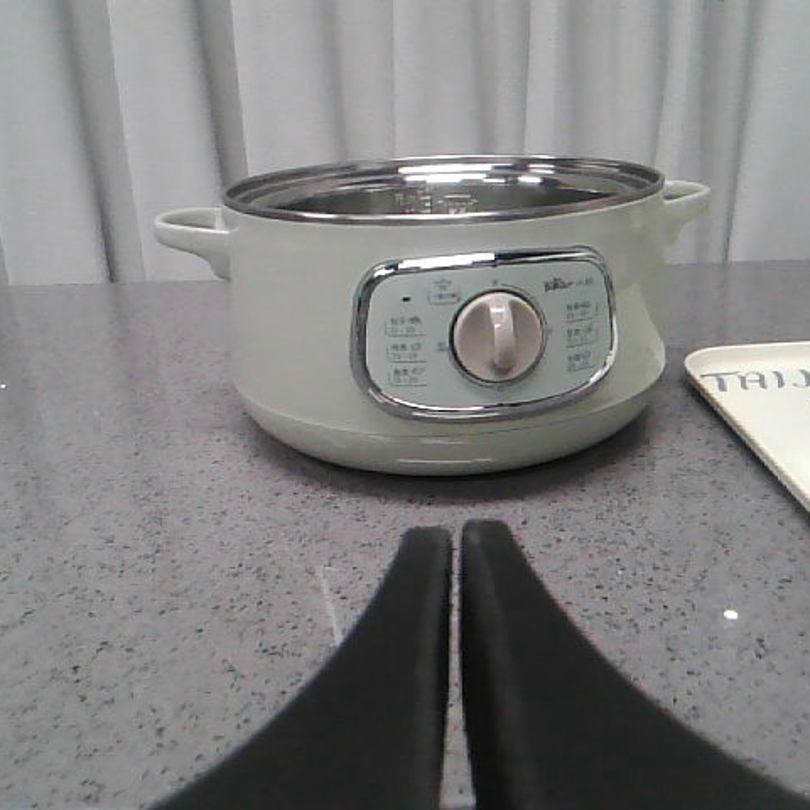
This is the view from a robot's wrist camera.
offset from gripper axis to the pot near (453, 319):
6 millimeters to the right, then 39 millimeters down
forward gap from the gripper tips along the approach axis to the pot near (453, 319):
238 millimeters
